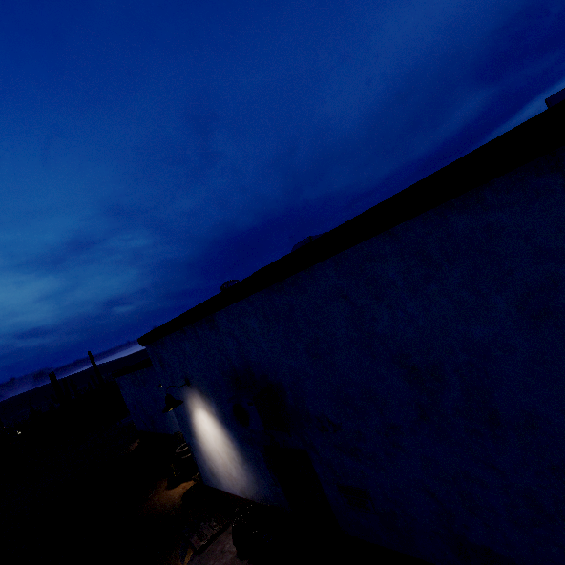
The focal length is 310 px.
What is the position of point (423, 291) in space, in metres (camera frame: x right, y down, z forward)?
(1.37, 0.09, 2.93)

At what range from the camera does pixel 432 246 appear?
9.08 ft

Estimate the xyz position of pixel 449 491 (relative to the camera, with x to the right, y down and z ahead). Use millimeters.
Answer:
(1859, 2312, 3322)

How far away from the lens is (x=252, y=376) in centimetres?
529

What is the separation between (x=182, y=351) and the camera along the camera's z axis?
6.86m

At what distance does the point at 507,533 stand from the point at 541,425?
1394 millimetres

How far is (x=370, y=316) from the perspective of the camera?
11.2ft

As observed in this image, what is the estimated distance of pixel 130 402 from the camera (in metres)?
16.6

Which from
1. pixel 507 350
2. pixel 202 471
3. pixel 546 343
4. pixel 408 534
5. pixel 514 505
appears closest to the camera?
pixel 546 343

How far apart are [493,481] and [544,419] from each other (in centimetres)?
93

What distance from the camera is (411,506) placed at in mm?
3733

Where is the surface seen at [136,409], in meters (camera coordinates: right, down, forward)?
(-7.67, 6.71, 16.23)

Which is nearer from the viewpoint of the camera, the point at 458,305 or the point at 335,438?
the point at 458,305

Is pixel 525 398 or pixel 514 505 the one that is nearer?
pixel 525 398

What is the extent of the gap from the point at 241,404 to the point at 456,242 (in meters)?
3.93

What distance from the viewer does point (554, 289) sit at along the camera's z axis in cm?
227

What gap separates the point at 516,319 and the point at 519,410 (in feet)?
2.83

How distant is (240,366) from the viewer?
18.0 feet

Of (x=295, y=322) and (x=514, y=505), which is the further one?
(x=295, y=322)

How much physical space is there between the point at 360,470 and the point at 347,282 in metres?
2.70

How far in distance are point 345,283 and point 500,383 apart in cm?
173

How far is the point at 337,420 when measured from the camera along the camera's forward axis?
420 centimetres

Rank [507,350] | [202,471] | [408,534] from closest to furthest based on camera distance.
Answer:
[507,350]
[408,534]
[202,471]
